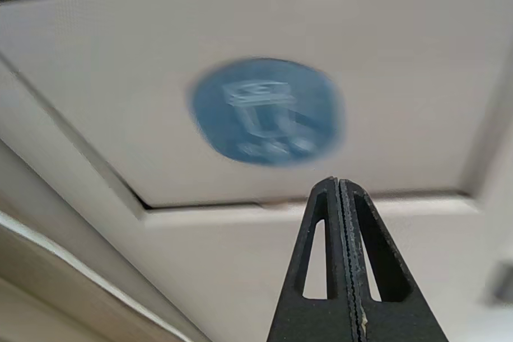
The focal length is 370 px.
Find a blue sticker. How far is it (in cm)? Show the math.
Position in the image: (266, 111)
Endpoints: (191, 111), (338, 111)
Size in pixels = 338 - 191 = 147 px
Real size ≈ 9.9 cm
Distance = focal length * real size / size in pixels = 370 * 9.9 / 147 = 24.9 cm
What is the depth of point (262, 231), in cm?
35.3
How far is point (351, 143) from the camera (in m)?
0.27
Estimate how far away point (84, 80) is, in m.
0.23
